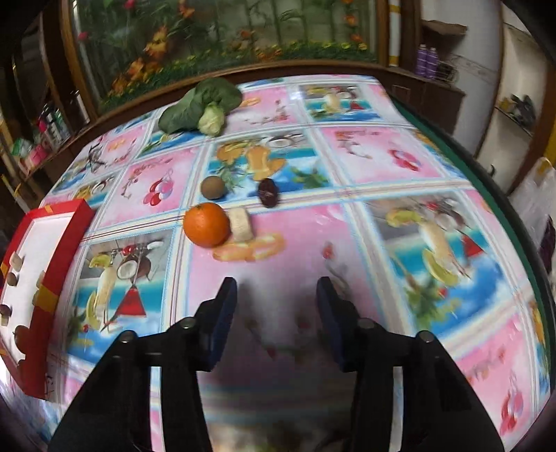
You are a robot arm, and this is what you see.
Question: Looking at the dark date, how wide is it in inches? Just the number.
Answer: 0.7

Question: Give the depth of the pale chunk relative to the camera. I need it in inches. Just the number.
Answer: 5.4

Question: Which is more close to camera, the leafy green vegetable or the brown round fruit?
Answer: brown round fruit

